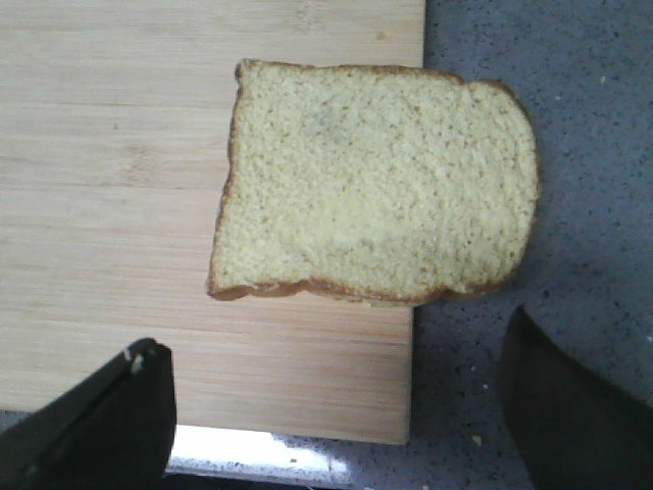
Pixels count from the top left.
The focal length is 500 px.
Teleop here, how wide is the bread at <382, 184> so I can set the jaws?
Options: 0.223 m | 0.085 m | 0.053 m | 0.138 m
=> 0.138 m
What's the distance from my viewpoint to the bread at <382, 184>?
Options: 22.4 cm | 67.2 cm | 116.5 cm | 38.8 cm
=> 22.4 cm
